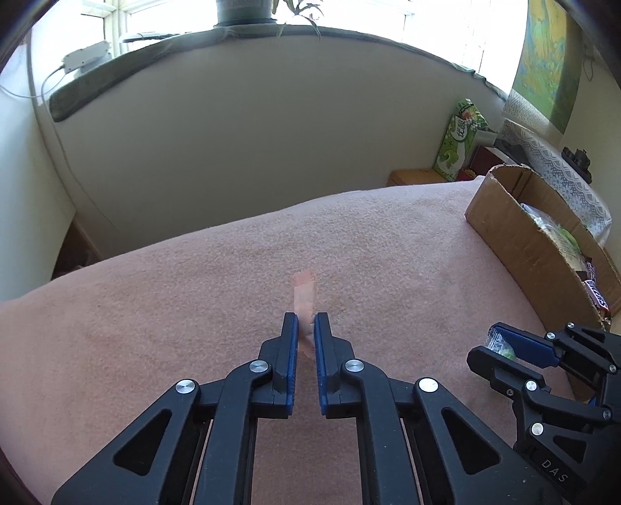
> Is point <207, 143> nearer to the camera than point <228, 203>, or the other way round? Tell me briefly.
Closer: point <207, 143>
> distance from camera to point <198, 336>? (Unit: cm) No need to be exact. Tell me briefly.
Roughly 13 cm.
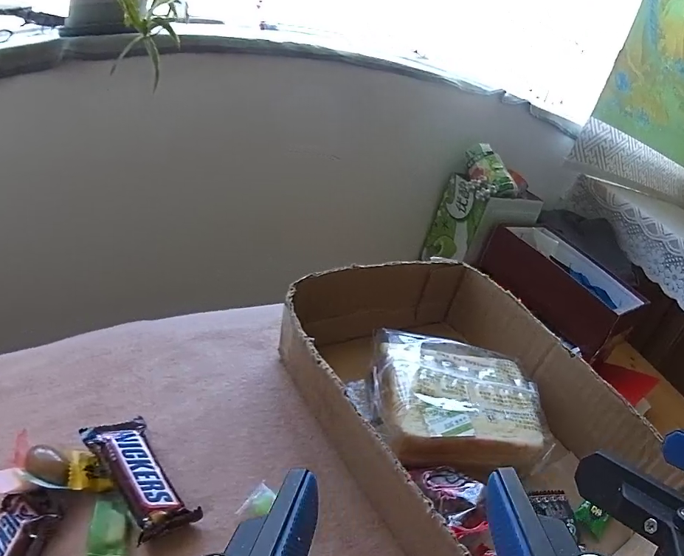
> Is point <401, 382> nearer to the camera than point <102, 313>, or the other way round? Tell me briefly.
Closer: point <401, 382>
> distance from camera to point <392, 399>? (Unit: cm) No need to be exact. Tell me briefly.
Roughly 25 cm.
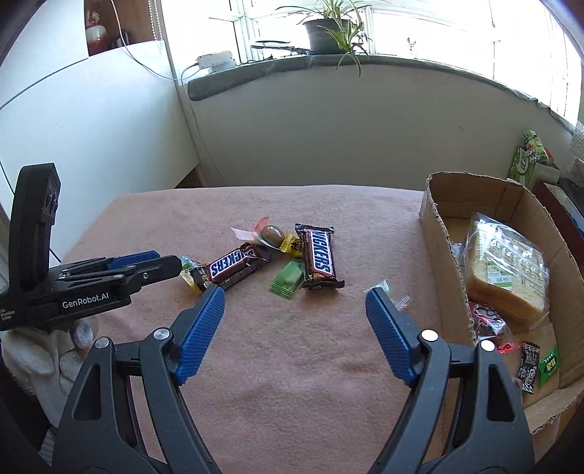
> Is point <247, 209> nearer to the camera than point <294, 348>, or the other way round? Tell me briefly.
Closer: point <294, 348>
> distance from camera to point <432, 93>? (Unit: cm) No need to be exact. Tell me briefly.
Roughly 45 cm.
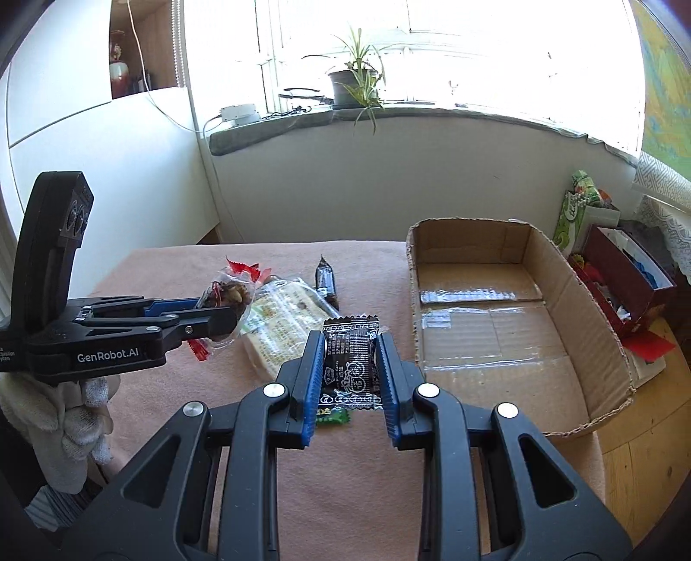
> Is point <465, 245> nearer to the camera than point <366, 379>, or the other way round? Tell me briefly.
Closer: point <366, 379>
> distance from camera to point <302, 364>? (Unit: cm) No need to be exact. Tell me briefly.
Roughly 9 cm.
